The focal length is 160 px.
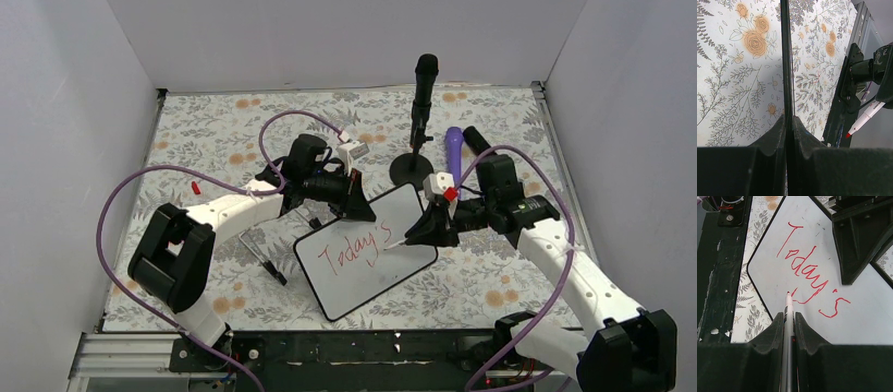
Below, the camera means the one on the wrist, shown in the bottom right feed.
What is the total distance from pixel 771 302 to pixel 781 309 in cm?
3.0

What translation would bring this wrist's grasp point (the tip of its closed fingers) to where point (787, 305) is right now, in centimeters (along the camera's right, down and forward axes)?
(-0.4, -0.9, 1.7)

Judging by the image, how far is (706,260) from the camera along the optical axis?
0.388 meters

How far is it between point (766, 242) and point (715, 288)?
0.162 meters

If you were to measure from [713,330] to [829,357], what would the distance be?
344 millimetres

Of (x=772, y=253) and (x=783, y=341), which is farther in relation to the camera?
(x=772, y=253)

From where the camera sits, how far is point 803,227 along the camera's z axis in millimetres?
251

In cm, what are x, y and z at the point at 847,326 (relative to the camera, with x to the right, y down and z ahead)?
(6.9, 4.3, 21.2)

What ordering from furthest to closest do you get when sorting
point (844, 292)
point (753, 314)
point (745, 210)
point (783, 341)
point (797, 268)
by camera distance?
point (745, 210), point (753, 314), point (797, 268), point (844, 292), point (783, 341)

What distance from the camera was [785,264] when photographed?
0.921 feet

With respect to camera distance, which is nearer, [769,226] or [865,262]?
[865,262]

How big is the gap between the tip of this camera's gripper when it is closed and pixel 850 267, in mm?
100

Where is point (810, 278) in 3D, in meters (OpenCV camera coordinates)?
(0.024, -0.024, 0.249)

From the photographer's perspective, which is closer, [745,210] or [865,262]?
[865,262]

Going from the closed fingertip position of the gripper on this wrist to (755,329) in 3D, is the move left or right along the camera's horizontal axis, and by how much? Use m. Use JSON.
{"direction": "left", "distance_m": 0.075}

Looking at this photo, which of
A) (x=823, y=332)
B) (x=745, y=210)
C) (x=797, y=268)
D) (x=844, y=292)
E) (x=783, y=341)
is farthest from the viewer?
(x=745, y=210)

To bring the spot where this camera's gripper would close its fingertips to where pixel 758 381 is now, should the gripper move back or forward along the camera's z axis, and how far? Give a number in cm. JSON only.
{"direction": "back", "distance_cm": 9.9}

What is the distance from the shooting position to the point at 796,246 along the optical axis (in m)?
0.263

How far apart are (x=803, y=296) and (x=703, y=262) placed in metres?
0.283

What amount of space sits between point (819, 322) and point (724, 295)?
0.745 ft

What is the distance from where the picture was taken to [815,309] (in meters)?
0.246

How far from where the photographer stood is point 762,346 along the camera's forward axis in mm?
72

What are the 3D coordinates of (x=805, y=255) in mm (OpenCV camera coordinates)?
(16, -60, 253)

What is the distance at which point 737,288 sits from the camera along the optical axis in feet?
1.179

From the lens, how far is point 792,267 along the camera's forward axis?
10.71 inches

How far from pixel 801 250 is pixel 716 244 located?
265mm

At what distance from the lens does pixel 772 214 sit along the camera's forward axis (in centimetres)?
43.6
